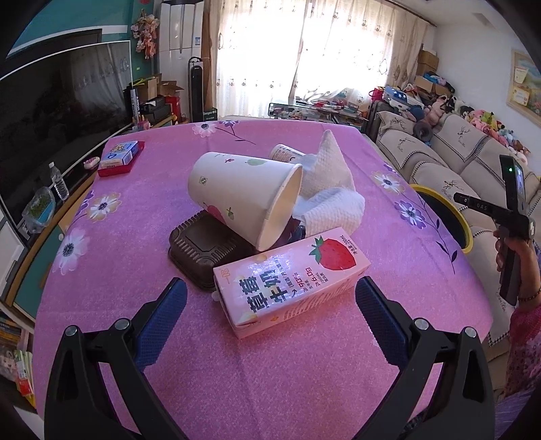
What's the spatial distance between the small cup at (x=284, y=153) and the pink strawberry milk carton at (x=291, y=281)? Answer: 18.8 cm
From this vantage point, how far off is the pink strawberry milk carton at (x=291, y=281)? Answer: 14.2 cm
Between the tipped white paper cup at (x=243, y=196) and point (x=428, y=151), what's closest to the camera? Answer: The tipped white paper cup at (x=243, y=196)
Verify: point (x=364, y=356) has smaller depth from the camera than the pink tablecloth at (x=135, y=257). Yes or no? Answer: Yes
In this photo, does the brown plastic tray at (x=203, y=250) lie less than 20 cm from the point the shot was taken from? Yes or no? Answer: Yes
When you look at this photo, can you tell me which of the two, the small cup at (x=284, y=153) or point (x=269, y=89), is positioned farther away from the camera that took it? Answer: Point (x=269, y=89)
